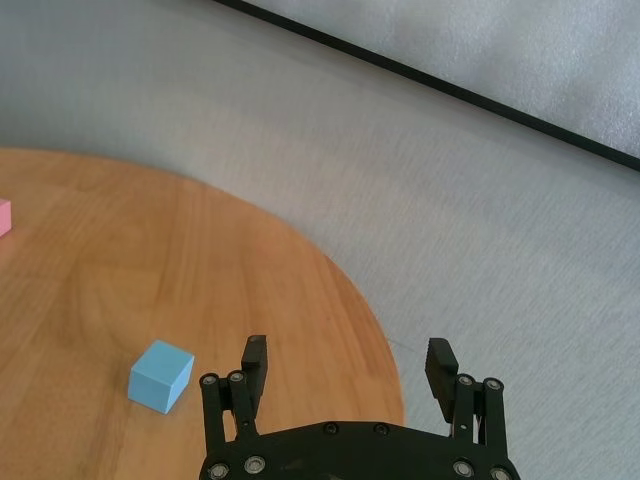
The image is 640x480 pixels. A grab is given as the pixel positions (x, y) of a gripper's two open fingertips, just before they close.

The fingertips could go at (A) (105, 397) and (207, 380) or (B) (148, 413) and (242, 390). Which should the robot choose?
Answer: A

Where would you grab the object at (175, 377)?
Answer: [[125, 370], [195, 399]]

